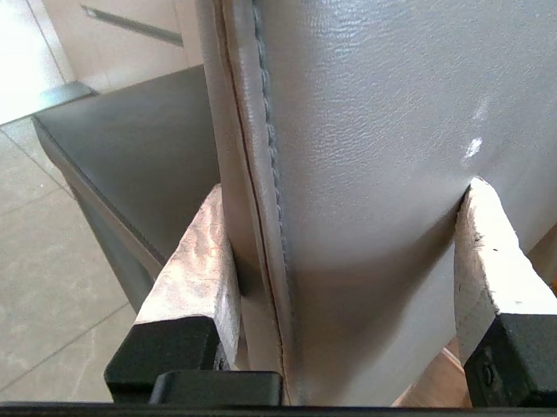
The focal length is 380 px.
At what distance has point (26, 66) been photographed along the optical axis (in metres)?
1.624

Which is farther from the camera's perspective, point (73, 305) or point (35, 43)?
point (35, 43)

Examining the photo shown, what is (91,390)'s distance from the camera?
749 mm

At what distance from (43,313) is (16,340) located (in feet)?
0.241

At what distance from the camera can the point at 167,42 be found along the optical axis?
0.931 m

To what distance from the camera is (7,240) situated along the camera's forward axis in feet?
3.744

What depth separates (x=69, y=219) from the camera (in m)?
1.179

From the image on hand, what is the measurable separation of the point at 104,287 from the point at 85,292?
45 millimetres

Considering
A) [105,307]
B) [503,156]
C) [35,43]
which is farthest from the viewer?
[35,43]

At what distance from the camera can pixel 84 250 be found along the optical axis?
1.066 m

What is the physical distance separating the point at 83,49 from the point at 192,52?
0.735 metres

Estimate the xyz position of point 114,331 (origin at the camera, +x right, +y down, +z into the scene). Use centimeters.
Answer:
(-36.1, 27.2, 85.1)

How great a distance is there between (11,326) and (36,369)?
0.522 ft

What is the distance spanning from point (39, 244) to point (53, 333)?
0.346 metres

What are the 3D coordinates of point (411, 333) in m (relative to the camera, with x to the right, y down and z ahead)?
(0.053, 0.050, 0.146)

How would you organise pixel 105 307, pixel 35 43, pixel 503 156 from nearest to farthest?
pixel 503 156 < pixel 105 307 < pixel 35 43

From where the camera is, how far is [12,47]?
1.573 metres

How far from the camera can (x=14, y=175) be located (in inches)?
55.86

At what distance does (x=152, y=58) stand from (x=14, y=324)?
73.6 centimetres

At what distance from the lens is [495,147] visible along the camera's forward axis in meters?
0.119

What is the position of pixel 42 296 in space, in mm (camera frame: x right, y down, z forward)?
(-577, 217, 958)
